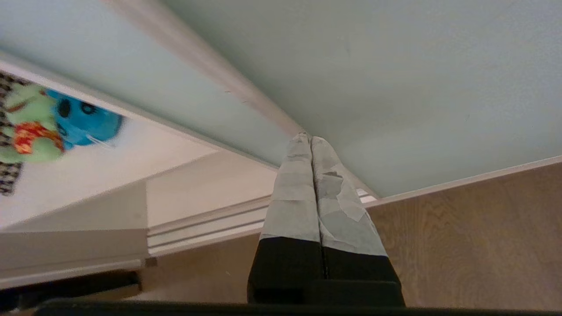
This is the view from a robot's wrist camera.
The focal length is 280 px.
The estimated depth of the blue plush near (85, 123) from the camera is 50.6 centimetres.
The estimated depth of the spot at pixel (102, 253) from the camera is 91.1 centimetres.
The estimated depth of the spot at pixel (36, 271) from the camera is 74.5 centimetres.
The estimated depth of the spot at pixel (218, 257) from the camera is 104.5 centimetres.
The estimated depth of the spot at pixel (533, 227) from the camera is 75.2 centimetres.
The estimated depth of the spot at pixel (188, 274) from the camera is 107.7 centimetres.
